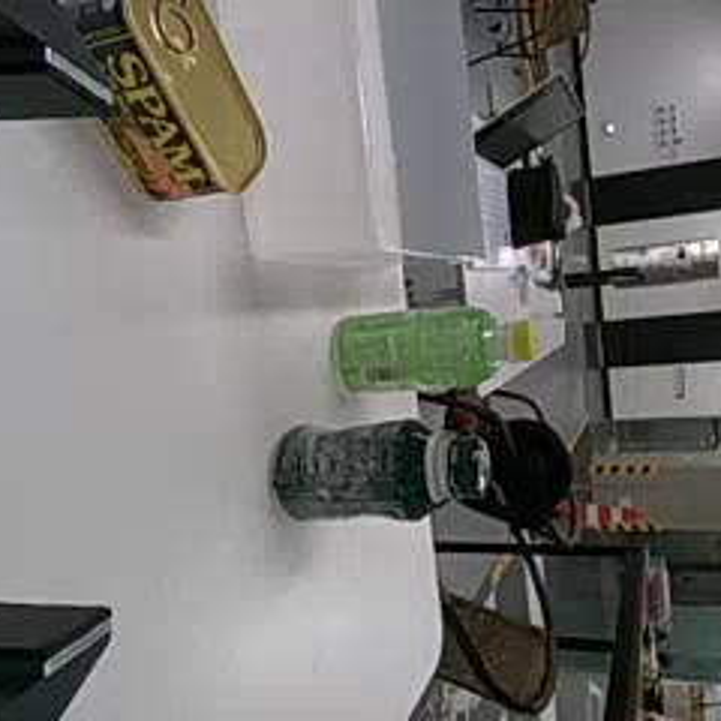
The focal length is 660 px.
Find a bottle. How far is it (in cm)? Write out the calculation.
Position in the image: (386, 470)
Opposite edges: (271, 470), (488, 470)
Size in pixels = 488 - 271 = 217 px
True size: about 13.9 cm
Depth = focal length * true size / size in pixels = 660 * 13.9 / 217 = 42.3 cm
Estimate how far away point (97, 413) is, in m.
0.293
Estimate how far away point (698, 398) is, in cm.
799.7
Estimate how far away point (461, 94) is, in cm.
62.2
